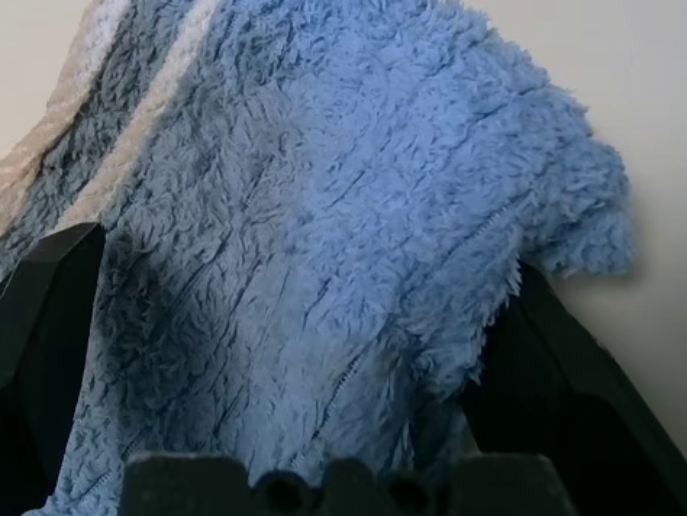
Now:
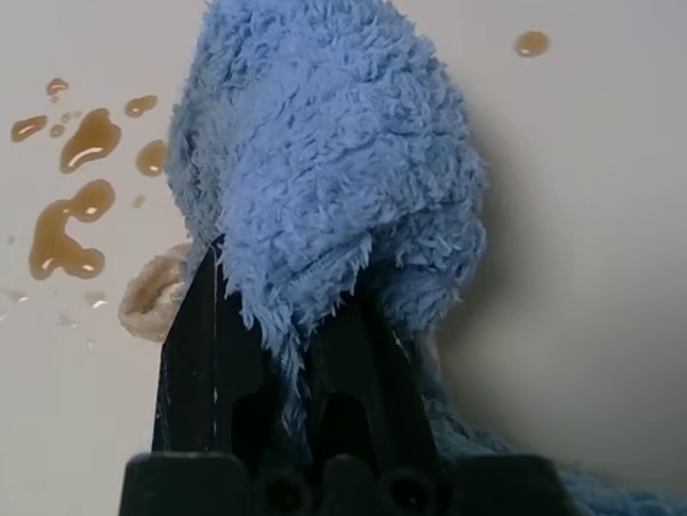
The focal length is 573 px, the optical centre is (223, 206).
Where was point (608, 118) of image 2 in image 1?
out of view
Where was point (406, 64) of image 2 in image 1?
moved
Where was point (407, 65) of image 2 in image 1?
moved
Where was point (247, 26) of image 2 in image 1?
moved
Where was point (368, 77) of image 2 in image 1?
moved
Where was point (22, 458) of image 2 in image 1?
out of view
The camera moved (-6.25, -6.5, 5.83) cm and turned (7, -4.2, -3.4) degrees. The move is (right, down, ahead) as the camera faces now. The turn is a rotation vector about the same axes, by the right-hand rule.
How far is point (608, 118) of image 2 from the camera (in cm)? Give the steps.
Match in image 1: out of view, so can't triangulate
Depth ~ 12.3 cm
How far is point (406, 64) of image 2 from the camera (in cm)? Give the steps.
Match in image 1: it moved, so can't triangulate
Depth ~ 9.3 cm
